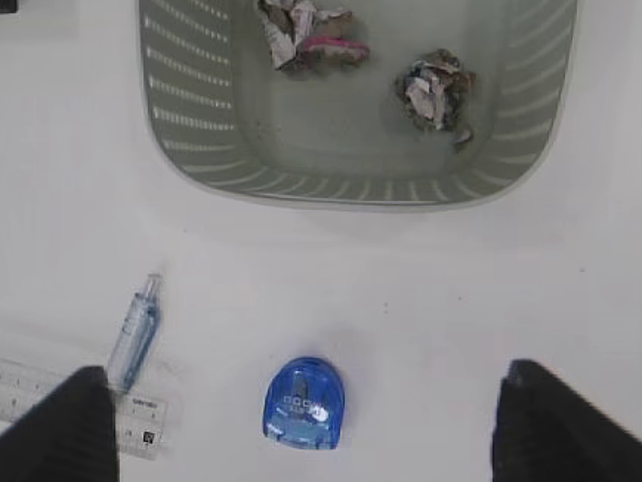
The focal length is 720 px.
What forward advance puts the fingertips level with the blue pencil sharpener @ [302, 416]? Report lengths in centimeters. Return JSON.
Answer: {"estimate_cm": 16.8}
